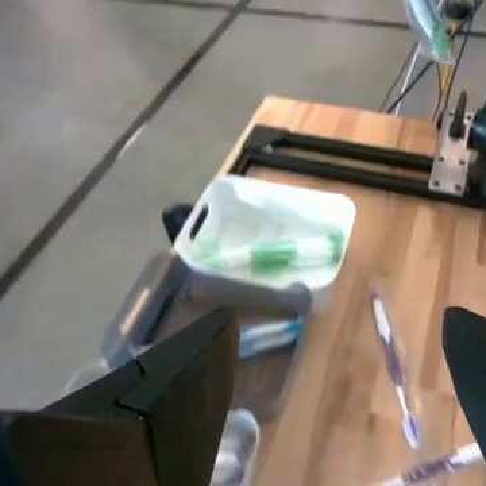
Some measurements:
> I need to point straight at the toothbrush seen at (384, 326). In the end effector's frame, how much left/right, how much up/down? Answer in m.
Move 0.086 m to the right and 0.209 m down.
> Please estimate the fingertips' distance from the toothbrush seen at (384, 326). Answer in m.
0.425 m away.
